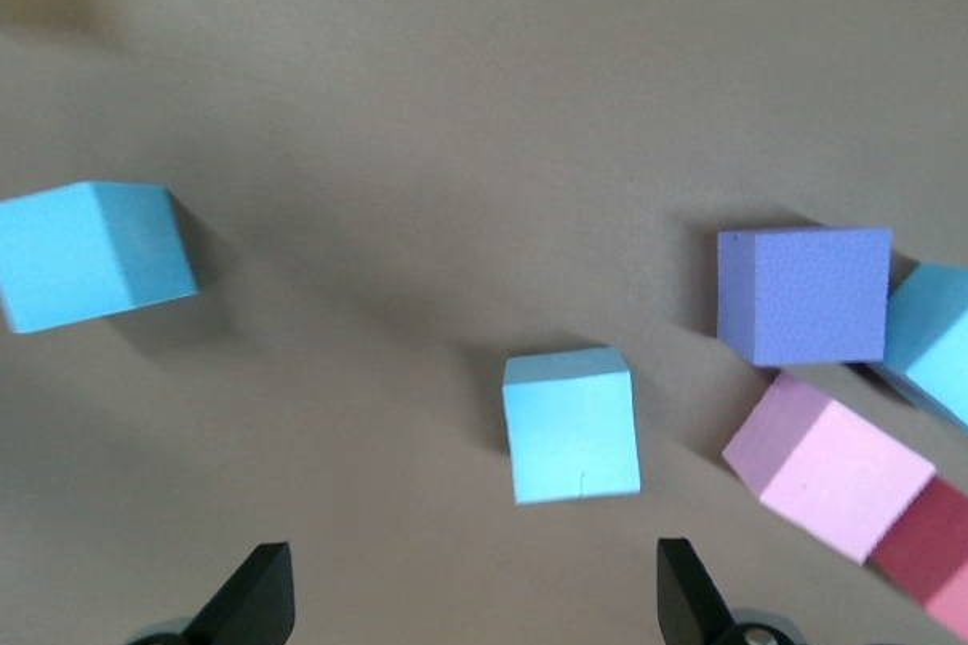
If the purple cube at <802, 290> were pushed directly away from the centre of the photo, which way would it move in the image, right or left?
Answer: Right
Scanning the image from left to right, is the purple cube at <802, 290> passed before the light blue block at <954, 332>?
Answer: Yes
Reading the photo row by row from the bottom, which of the pink cube at <820, 466> or the purple cube at <802, 290> would you reach first?
Answer: The pink cube
